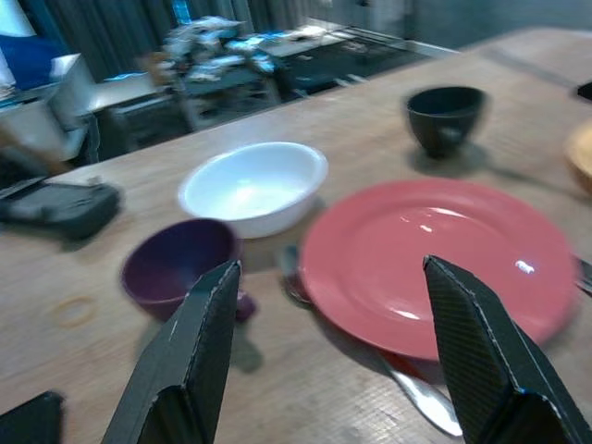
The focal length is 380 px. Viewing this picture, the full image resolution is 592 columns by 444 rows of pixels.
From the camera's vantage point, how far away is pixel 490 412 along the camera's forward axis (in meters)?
0.071

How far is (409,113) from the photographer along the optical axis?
450 mm

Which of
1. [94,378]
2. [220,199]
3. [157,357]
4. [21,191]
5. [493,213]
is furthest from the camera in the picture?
[21,191]

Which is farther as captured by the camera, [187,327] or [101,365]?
[101,365]

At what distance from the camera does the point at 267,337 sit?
29.9 centimetres

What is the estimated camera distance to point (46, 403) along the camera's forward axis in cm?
27.3

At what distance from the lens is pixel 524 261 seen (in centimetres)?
30.4

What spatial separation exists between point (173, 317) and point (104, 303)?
33.8cm

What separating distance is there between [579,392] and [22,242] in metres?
0.594

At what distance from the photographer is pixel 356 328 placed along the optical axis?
0.271m

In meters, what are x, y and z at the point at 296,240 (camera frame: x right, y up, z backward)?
(-0.003, -0.024, -0.387)

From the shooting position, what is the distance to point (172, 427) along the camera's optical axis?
0.067 m

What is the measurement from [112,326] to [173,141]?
1.356 ft

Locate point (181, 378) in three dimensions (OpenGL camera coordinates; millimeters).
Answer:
(-21, -29, -66)

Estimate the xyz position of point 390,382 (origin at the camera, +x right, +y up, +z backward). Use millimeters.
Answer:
(61, -111, -251)

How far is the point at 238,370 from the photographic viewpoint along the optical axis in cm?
28.1

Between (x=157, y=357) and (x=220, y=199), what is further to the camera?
(x=220, y=199)

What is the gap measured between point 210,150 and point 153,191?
0.125 meters

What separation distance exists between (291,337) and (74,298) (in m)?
0.241

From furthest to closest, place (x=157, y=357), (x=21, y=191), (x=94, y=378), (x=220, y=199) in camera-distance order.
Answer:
(x=21, y=191), (x=220, y=199), (x=94, y=378), (x=157, y=357)

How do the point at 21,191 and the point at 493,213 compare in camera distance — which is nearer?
the point at 493,213

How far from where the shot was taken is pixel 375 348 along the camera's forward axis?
27.3cm

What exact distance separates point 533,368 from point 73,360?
35.6 cm
